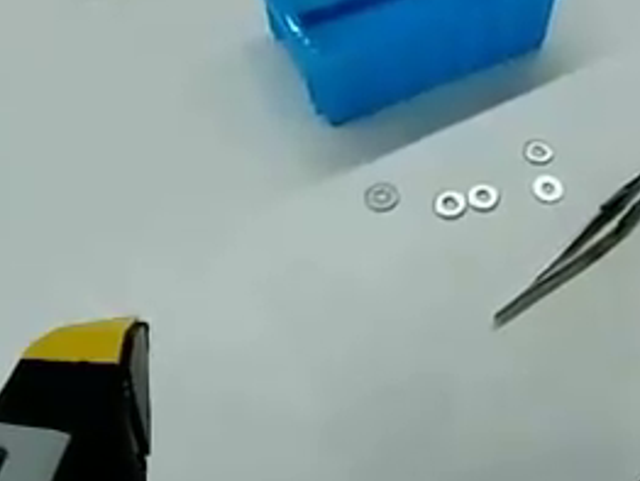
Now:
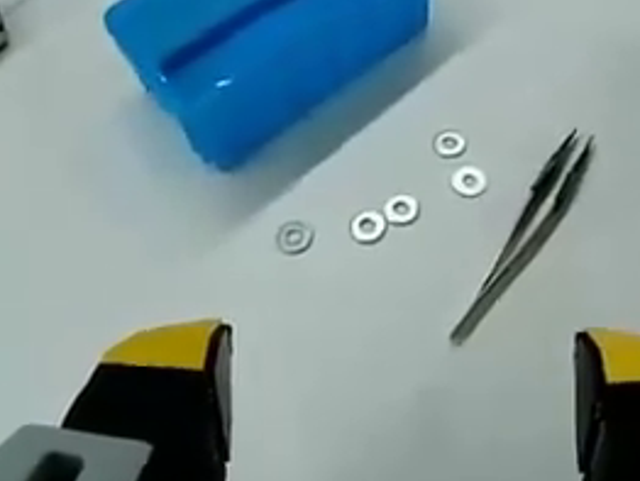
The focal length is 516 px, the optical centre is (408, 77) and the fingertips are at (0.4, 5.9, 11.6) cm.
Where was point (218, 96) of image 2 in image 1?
[344, 59]
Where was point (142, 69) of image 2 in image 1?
[277, 19]
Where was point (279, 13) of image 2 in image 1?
out of view
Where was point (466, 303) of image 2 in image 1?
[516, 292]
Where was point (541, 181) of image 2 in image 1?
[610, 204]
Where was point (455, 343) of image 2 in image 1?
[497, 323]
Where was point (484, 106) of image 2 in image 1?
[579, 127]
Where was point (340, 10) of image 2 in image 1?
[467, 11]
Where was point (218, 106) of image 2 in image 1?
[343, 68]
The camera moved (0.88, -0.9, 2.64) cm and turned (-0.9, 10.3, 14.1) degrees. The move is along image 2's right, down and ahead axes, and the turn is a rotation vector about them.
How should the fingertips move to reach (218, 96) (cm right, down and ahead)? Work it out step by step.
Same point in image 1: (344, 59)
Lens distortion: too large to triangulate
Estimated depth ≈ 21.2 cm
Right of the camera ≈ -8.2 cm
Down from the camera ≈ 0.8 cm
Offset = (right, down, depth) - fingertips = (-8.2, 0.8, 21.2) - (0.4, 5.9, 11.6) = (-8.6, -5.1, 9.6) cm
Between the fingers? no
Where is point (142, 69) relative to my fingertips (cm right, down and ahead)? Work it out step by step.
Same point in image 1: (277, 19)
Lens distortion: too large to triangulate
Estimated depth ≈ 22.8 cm
Right of the camera ≈ -13.0 cm
Down from the camera ≈ -0.4 cm
Offset = (right, down, depth) - fingertips = (-13.0, -0.4, 22.8) - (0.4, 5.9, 11.6) = (-13.4, -6.3, 11.2) cm
Between the fingers? no
